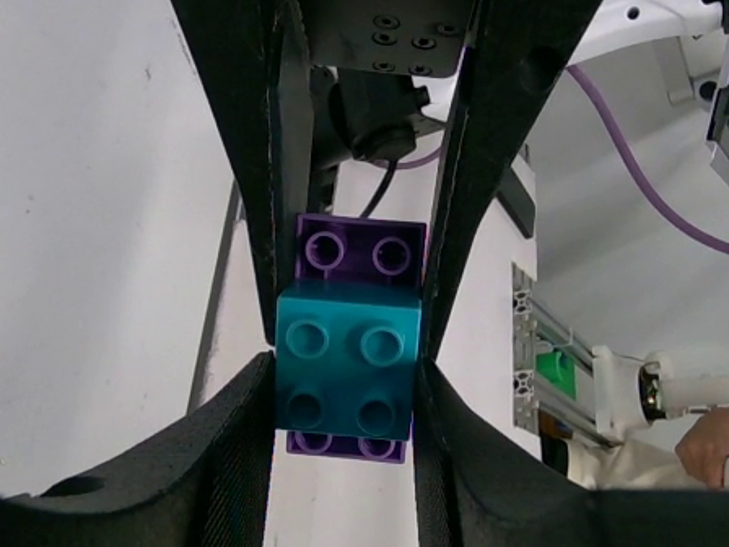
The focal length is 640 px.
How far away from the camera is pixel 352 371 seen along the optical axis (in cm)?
13.8

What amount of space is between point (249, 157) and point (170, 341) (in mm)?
323

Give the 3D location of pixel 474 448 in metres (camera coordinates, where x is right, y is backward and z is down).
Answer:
(0.016, -0.091, 0.025)

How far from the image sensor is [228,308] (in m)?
0.47

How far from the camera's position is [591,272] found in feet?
4.82

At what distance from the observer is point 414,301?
0.463 ft

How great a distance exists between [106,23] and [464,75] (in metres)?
0.39

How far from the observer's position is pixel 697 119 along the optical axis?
107.1cm

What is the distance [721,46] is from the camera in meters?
0.78

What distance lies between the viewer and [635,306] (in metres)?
1.58

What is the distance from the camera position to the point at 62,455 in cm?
35.1

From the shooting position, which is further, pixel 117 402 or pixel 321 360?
pixel 117 402

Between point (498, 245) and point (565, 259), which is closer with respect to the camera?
point (498, 245)

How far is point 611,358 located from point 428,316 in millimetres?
1034

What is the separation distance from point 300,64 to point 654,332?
1.74 m

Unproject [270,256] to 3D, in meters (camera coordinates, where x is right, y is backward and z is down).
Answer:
(-0.020, -0.140, -0.004)

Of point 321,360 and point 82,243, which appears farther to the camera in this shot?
point 82,243

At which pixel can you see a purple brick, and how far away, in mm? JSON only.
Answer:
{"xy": [360, 245], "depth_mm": 153}
